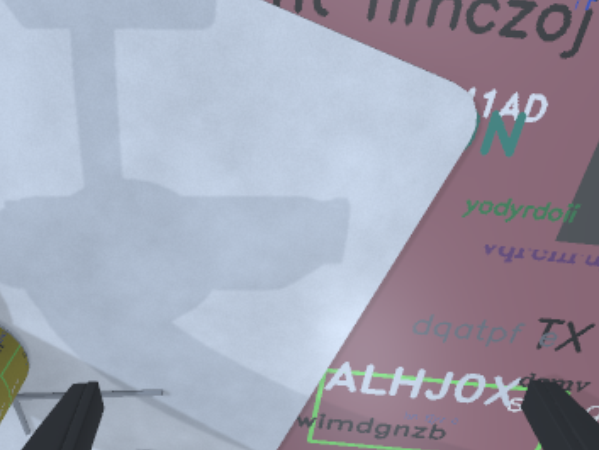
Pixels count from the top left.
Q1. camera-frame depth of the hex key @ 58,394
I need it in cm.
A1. approx. 26.4 cm

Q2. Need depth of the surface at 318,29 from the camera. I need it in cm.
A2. approx. 18.4 cm

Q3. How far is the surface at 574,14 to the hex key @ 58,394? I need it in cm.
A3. approx. 28.8 cm

